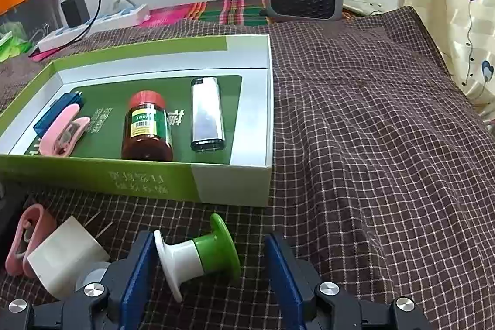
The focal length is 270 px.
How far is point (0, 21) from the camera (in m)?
0.46
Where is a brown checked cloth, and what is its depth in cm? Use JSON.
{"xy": [395, 190], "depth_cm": 13.6}
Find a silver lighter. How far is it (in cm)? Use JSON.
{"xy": [208, 128], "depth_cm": 17.4}
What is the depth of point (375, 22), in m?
0.28
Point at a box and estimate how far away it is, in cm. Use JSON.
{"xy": [235, 175], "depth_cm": 12.6}
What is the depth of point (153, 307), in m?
0.12
